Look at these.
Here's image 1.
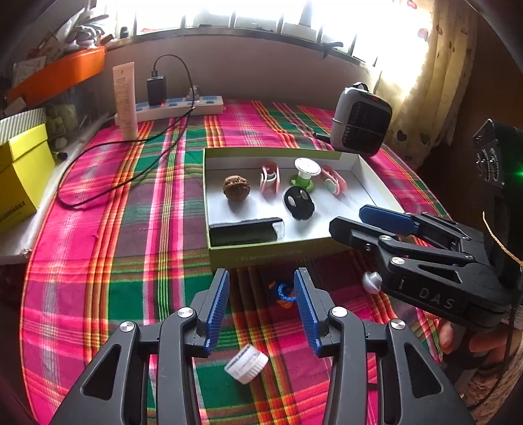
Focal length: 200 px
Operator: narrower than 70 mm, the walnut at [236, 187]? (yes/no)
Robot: yes
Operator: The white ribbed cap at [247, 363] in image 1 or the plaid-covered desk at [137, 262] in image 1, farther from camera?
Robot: plaid-covered desk
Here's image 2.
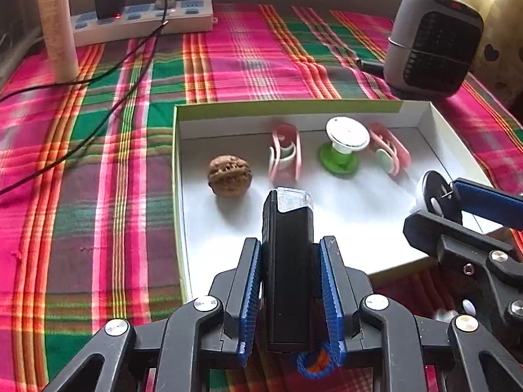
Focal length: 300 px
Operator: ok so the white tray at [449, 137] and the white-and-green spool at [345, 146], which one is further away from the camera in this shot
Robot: white tray
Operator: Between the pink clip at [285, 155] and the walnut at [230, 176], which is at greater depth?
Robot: pink clip
